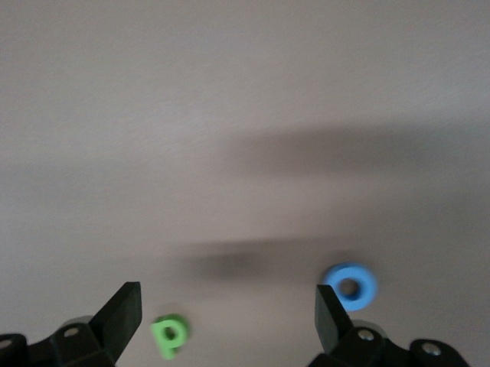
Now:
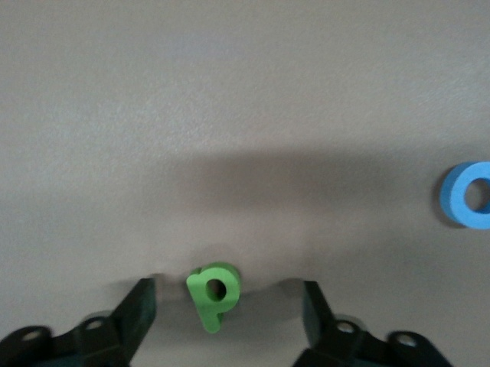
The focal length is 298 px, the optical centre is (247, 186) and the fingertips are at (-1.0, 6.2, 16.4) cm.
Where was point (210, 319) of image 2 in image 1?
[167, 352]
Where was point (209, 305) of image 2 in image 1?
[166, 342]
